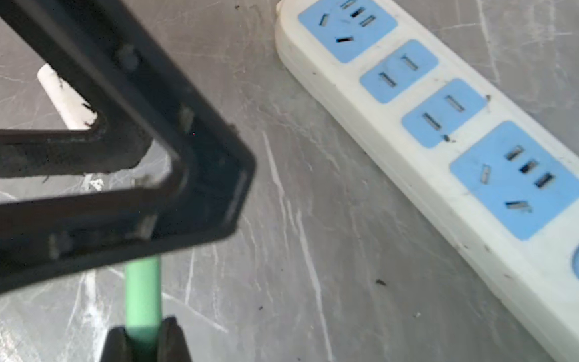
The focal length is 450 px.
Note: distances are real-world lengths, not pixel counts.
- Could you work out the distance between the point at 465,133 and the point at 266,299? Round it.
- Estimated: 11 cm.
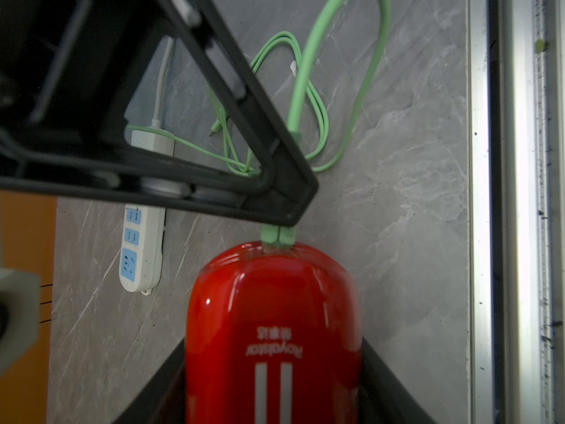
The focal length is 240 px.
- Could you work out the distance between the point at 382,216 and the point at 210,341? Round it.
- Estimated: 14 cm.
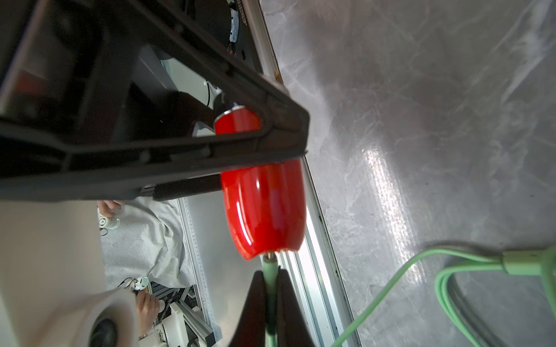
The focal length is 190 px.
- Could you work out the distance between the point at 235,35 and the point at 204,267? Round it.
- Estimated: 55 cm.
